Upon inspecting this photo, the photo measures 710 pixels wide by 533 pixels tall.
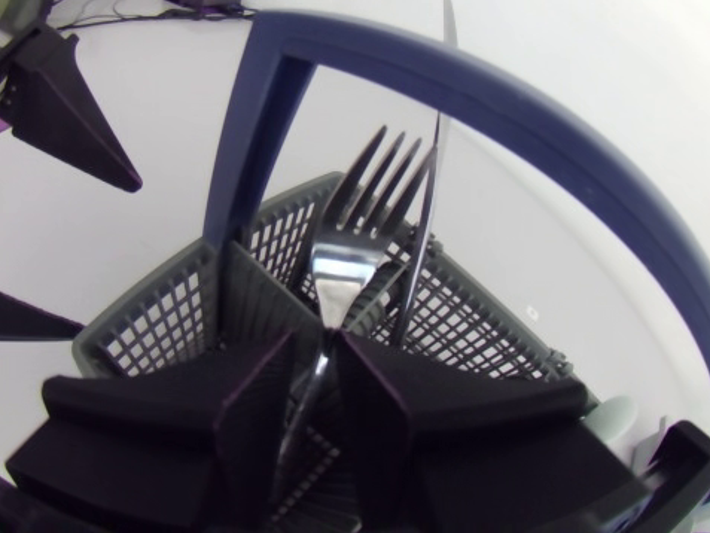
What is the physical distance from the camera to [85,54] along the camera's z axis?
1.161 ft

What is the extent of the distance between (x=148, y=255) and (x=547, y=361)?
28.1 centimetres

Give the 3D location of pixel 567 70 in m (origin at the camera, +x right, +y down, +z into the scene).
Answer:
(0.348, -0.298, 0.390)

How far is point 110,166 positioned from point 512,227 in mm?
459

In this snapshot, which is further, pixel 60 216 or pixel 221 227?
pixel 60 216

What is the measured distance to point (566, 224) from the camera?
523 mm

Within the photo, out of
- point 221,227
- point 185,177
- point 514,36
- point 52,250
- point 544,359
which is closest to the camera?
point 221,227

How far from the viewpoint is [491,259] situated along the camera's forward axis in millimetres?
375

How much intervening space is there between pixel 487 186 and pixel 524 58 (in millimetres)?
233

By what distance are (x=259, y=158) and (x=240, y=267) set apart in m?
0.046

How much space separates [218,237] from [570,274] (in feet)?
1.610

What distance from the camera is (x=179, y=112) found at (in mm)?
335

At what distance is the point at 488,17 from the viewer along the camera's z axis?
416 millimetres

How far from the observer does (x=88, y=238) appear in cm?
21.1

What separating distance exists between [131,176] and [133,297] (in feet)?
0.199

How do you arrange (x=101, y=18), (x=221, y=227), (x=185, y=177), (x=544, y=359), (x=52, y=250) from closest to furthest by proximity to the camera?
1. (x=221, y=227)
2. (x=544, y=359)
3. (x=52, y=250)
4. (x=185, y=177)
5. (x=101, y=18)

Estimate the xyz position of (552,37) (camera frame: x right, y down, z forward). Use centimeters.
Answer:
(32.5, -34.8, 37.4)

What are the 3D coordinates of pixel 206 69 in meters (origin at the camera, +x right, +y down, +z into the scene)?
(-0.220, -0.301, 0.415)

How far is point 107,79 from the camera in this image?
33.2 cm

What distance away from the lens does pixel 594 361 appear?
0.349 m

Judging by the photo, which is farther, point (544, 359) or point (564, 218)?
point (564, 218)

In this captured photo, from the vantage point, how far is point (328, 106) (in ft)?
1.469

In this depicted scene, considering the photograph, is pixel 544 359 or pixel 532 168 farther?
pixel 532 168
